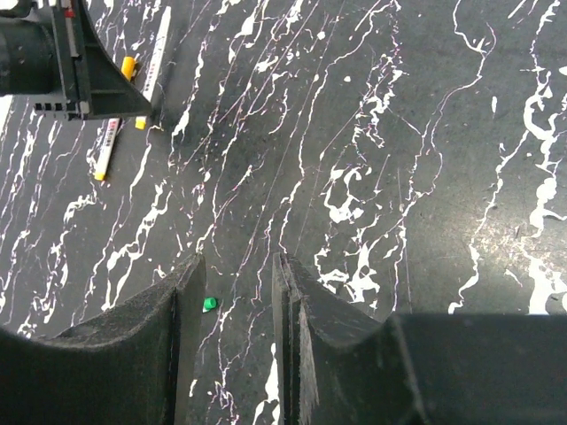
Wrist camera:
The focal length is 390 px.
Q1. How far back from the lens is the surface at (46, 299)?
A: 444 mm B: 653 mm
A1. A

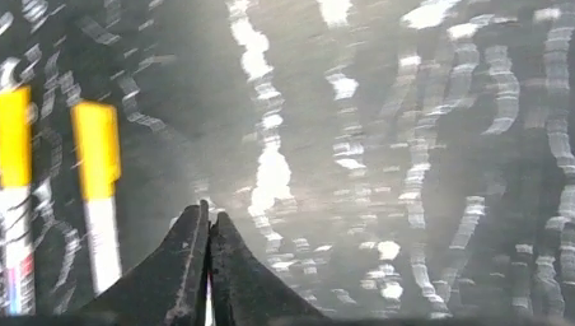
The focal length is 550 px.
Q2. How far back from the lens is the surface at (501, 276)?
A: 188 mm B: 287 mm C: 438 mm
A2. B

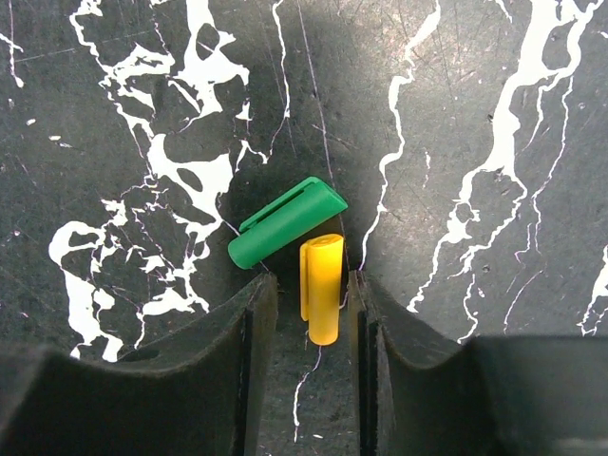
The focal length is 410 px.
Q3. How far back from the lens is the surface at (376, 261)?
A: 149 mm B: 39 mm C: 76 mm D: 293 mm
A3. A

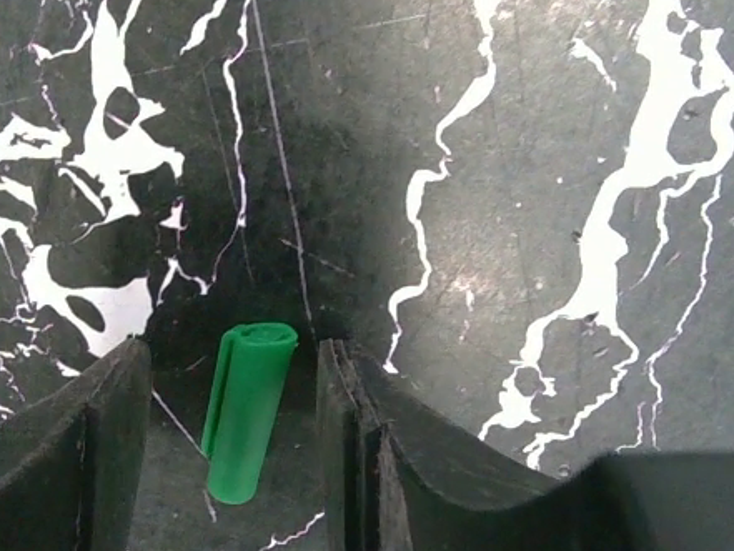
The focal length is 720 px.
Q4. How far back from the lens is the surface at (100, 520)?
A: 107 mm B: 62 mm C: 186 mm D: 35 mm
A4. A

